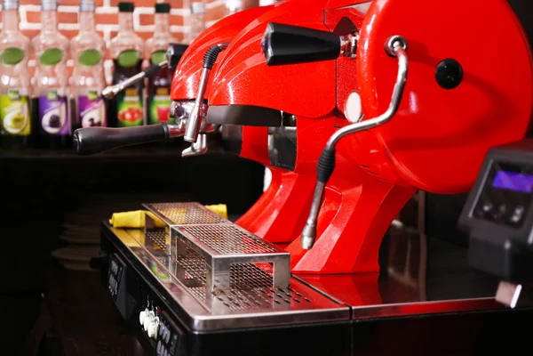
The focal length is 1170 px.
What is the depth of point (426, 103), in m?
1.590
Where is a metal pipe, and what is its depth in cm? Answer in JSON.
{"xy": [366, 125], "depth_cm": 153.4}
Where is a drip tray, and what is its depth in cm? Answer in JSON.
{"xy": [230, 285], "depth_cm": 174.9}
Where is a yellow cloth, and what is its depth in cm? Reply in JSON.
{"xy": [159, 223], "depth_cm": 228.1}
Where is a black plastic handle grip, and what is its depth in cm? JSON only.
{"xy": [116, 137], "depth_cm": 184.9}
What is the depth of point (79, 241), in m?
2.798
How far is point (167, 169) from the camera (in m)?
2.959
